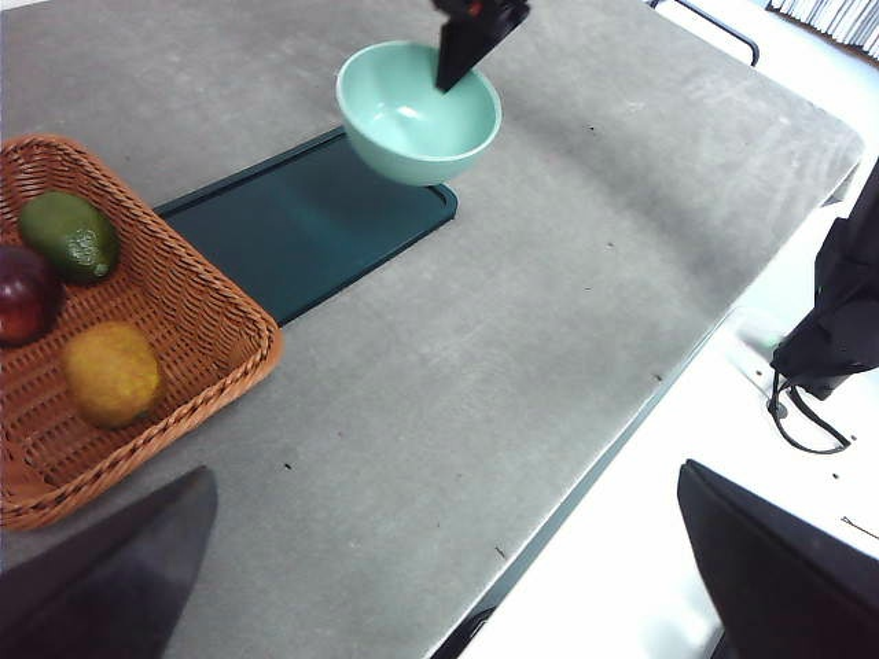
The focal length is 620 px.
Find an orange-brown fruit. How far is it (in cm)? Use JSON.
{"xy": [110, 375], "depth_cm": 39.4}
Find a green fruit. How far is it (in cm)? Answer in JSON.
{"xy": [69, 236], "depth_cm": 44.7}
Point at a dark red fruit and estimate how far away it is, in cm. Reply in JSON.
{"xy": [22, 291], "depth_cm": 41.3}
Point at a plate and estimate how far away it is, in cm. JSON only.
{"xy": [302, 228], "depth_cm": 57.4}
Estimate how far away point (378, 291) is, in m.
0.549
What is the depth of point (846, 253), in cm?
48.2
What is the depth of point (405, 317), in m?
0.537
